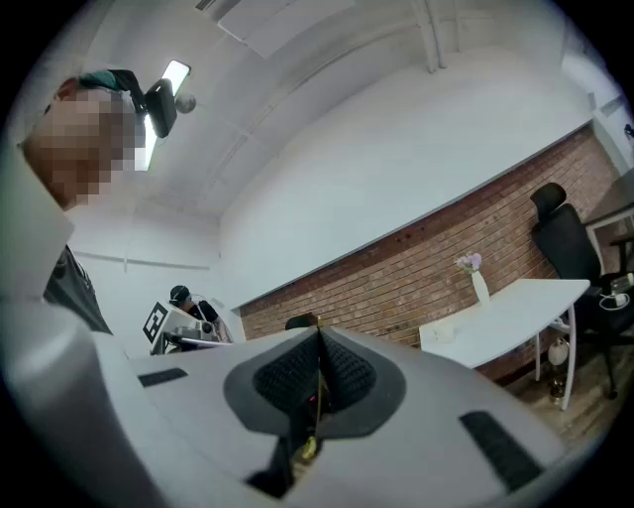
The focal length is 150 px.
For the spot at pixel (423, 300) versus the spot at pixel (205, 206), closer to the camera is the spot at pixel (423, 300).
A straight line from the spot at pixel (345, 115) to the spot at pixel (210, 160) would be 188 centimeters long.
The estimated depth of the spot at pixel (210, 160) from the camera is 166 centimeters.
